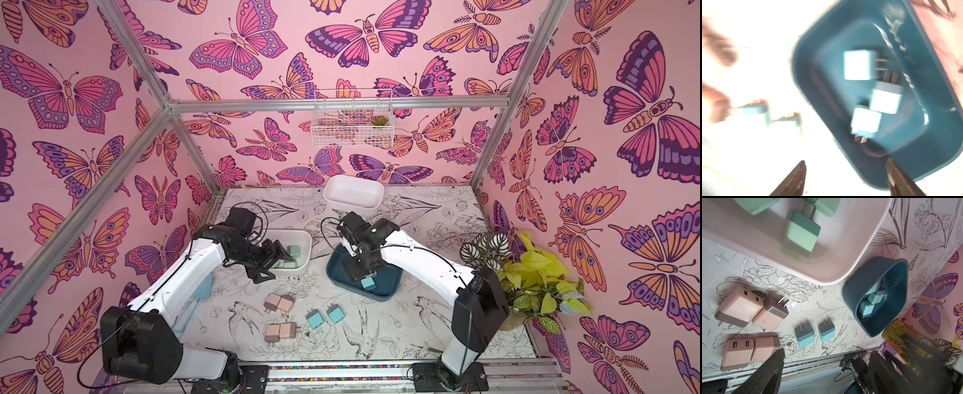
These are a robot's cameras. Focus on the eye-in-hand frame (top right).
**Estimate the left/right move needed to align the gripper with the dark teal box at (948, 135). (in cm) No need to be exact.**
16cm right.

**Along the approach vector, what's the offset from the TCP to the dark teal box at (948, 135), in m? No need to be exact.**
Approximately 0.08m.

